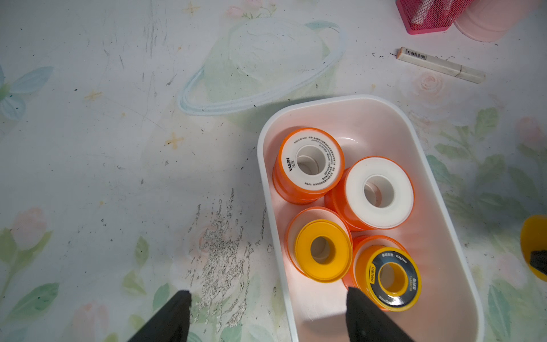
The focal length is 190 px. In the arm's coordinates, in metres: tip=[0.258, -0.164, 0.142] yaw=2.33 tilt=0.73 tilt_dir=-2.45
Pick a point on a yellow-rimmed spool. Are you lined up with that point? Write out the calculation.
Yellow-rimmed spool: at (323, 242)
Spot straight below the gripper: (261, 259)
Offset right in the image ≈ 0.067 m
Offset up in the image ≈ 0.018 m
Image right, in the arm's axes = (cos(yaw), sin(yaw)) = (cos(2.33), sin(2.33)) = (-0.688, 0.725)
Image up, in the arm's axes = (-sin(yaw), cos(yaw)) = (-0.725, -0.688)
Move = offset right × image right + offset up × image up = 0.067 × (-0.688, 0.725) + 0.018 × (-0.725, -0.688) = (-0.059, 0.036) m
New position = tip + move = (0.258, -0.164) + (-0.059, 0.036) = (0.199, -0.128) m
Distance to move = √((-0.059)² + 0.036²) = 0.069 m
Lined up (within 0.02 m)? 0.069 ≥ 0.02, so no
